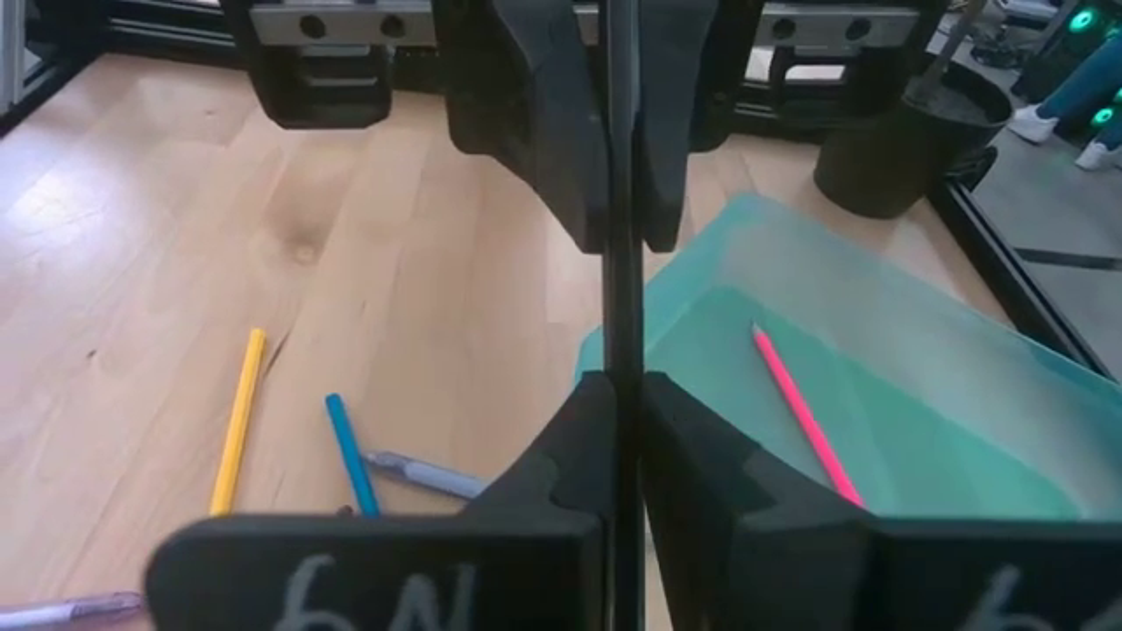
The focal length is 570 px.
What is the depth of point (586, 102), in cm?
10.8
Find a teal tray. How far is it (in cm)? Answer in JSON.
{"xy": [968, 421], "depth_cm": 34.0}
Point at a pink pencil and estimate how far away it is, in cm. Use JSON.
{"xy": [777, 368], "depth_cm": 34.3}
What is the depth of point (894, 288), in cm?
33.1
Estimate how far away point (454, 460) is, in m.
0.280
